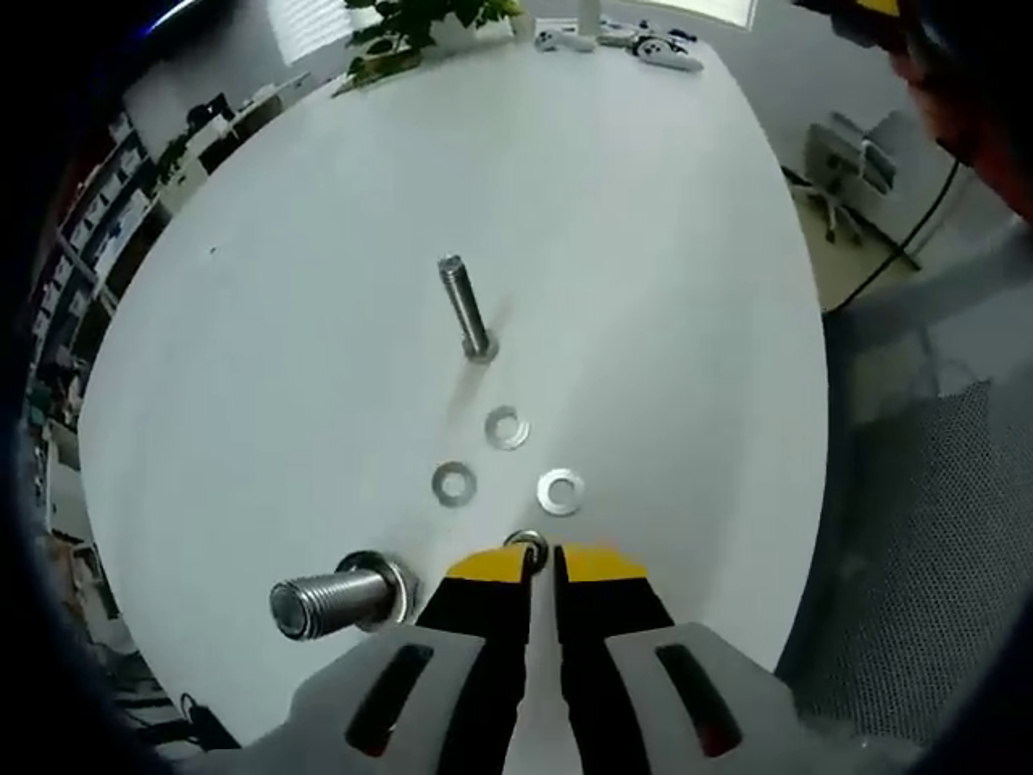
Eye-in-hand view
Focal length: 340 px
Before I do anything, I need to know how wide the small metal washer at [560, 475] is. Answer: approx. 19 millimetres
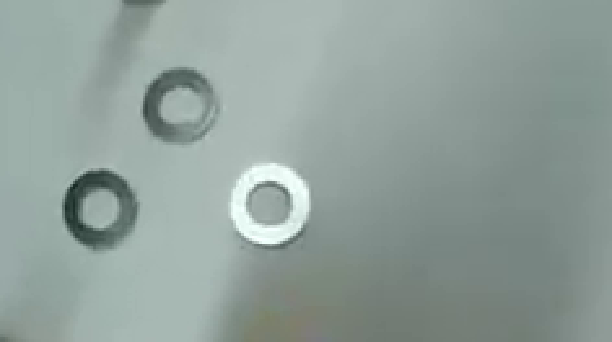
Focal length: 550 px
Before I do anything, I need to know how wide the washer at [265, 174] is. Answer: approx. 19 millimetres
